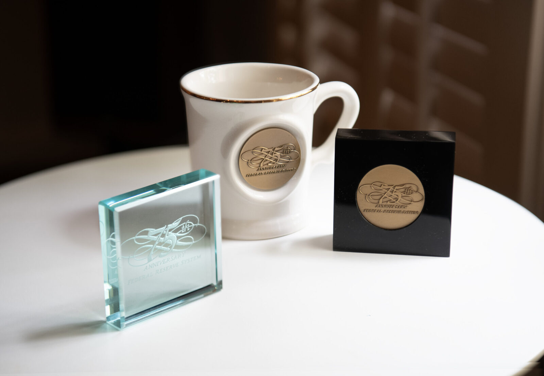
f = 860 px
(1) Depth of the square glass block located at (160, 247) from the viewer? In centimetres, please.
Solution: Estimated at 48.1 cm.
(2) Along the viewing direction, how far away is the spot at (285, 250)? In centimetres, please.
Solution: The camera is 55.3 cm from the spot at (285, 250).
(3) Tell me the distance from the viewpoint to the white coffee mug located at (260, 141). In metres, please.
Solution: Roughly 0.539 m.
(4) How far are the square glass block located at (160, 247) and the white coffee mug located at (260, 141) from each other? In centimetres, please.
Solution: Estimated: 10.2 cm.
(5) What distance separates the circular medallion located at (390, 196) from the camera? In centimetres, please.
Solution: About 53.0 cm.
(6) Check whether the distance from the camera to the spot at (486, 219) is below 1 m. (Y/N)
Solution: Y
